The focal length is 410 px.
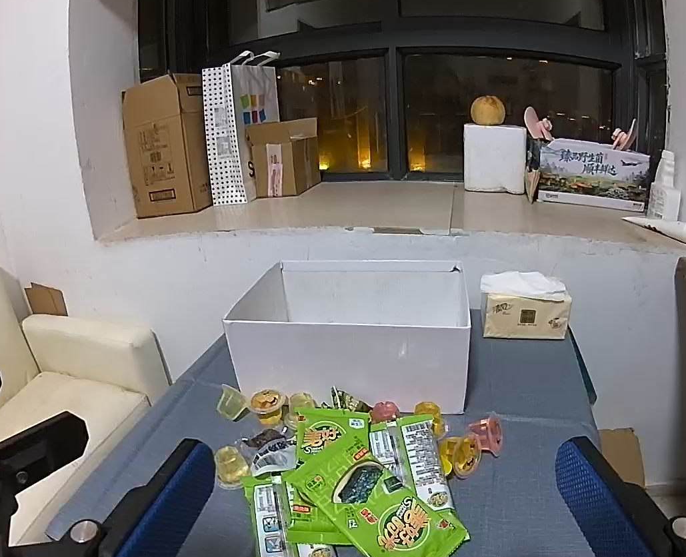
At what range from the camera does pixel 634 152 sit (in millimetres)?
799

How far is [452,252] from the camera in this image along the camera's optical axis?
732 millimetres

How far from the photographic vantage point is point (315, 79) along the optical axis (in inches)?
48.10

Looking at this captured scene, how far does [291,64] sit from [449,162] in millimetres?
603

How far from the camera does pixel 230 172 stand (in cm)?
108.2

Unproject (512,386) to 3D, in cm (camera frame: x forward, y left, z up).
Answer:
(49.1, -22.1, -13.9)

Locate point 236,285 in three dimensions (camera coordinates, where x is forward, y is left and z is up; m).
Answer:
(0.890, 0.236, -0.012)

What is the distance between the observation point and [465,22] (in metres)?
0.993

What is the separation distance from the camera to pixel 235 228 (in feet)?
2.828

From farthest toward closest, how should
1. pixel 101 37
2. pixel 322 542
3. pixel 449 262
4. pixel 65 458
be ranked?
1. pixel 101 37
2. pixel 449 262
3. pixel 322 542
4. pixel 65 458

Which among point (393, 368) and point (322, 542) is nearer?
point (322, 542)

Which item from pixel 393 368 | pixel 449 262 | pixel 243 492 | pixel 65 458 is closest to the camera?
pixel 65 458

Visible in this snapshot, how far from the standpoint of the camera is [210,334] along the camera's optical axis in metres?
0.970

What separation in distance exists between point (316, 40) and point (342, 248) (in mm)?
785

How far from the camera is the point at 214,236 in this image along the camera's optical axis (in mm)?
860

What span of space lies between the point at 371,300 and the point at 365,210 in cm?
31.0

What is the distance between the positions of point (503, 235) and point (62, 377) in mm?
1292

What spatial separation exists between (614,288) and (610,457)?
394 mm

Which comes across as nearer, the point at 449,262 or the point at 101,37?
the point at 449,262

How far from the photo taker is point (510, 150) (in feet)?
3.147

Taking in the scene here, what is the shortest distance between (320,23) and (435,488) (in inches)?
52.26

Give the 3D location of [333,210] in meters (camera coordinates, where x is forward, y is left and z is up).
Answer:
(0.912, 0.024, 0.152)

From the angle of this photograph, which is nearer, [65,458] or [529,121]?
[65,458]
